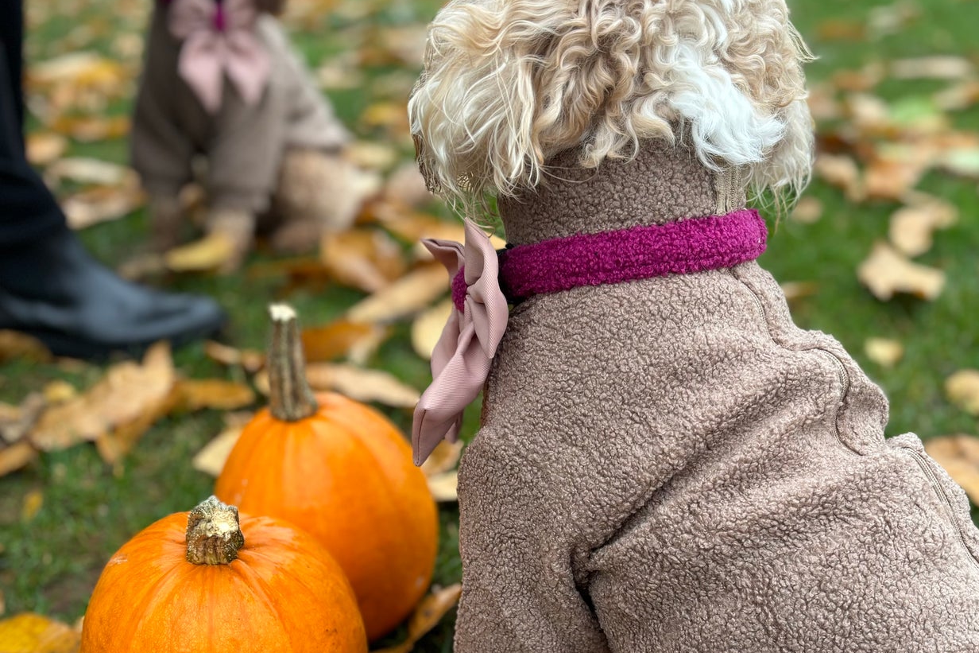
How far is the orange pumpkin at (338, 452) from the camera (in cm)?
66.1
